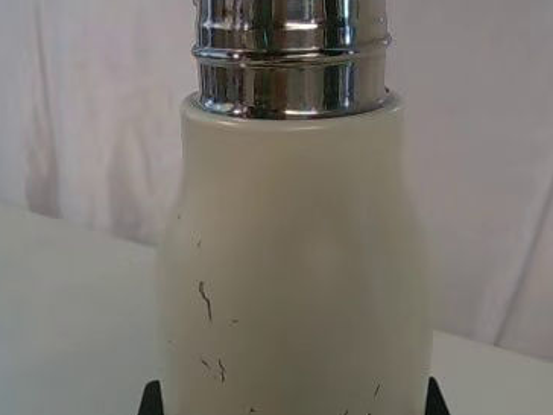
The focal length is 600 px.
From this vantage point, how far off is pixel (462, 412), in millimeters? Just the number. 373
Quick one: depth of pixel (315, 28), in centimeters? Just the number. 11.1
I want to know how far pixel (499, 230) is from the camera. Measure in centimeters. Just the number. 46.7
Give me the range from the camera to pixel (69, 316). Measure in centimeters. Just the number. 46.6
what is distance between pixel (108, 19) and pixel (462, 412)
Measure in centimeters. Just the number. 48.7
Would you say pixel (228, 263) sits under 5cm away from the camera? Nope
